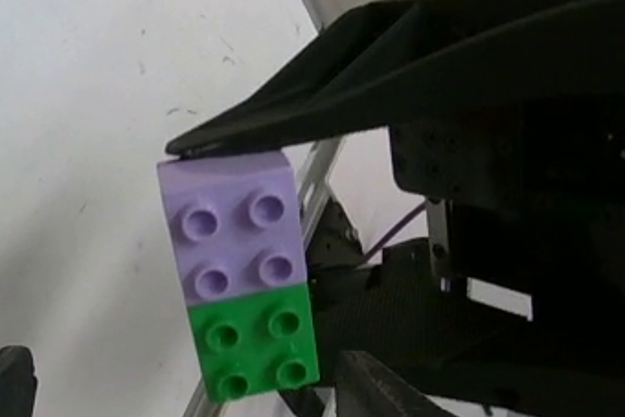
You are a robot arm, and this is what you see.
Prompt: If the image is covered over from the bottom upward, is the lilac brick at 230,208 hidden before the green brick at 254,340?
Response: No.

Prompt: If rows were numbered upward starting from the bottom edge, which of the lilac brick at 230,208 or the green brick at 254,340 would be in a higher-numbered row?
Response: The lilac brick.

